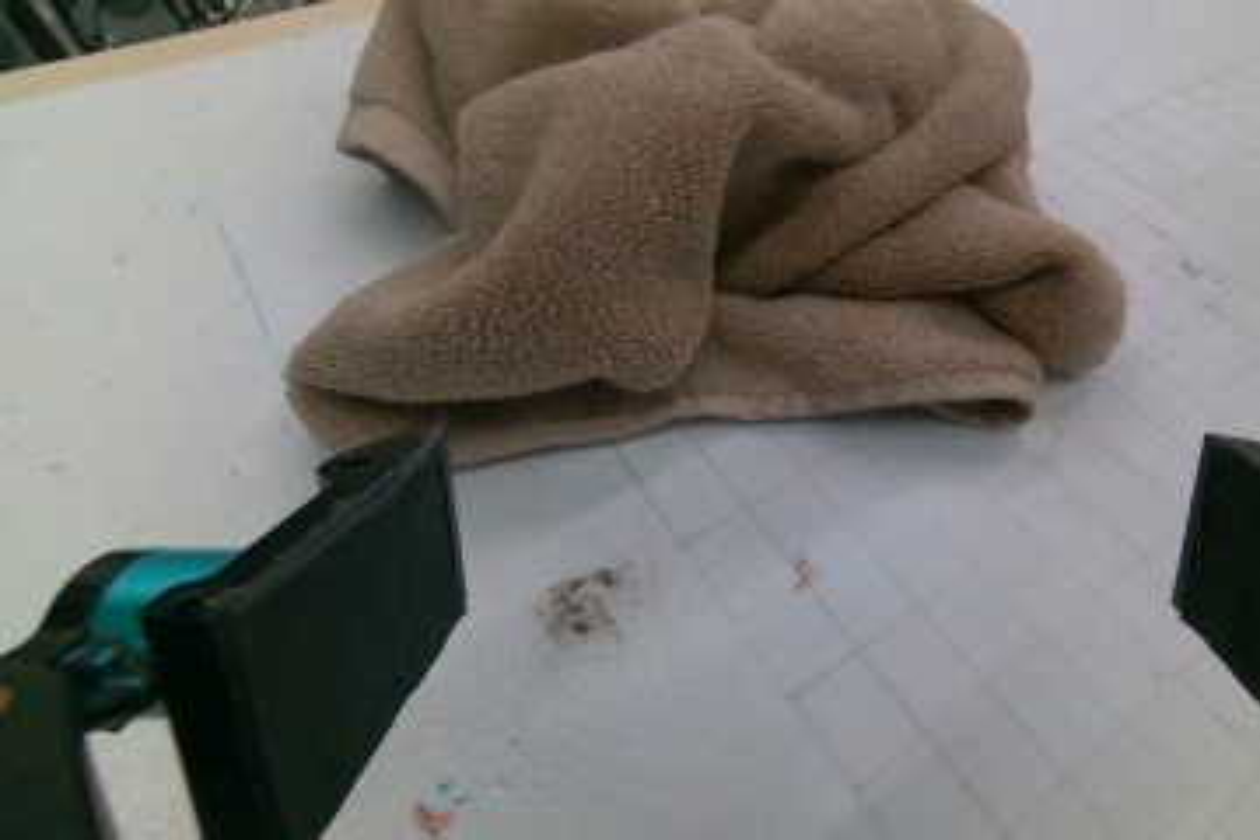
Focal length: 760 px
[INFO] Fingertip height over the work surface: 0.082 meters
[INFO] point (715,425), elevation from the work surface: 0.000 meters
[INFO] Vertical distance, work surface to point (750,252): 0.031 meters
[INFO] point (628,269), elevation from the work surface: 0.051 meters
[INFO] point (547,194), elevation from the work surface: 0.067 meters
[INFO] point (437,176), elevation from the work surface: 0.026 meters
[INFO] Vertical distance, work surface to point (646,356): 0.032 meters
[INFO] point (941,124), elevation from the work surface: 0.061 meters
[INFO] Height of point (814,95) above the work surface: 0.073 meters
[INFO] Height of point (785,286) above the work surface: 0.021 meters
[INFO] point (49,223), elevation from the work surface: 0.000 meters
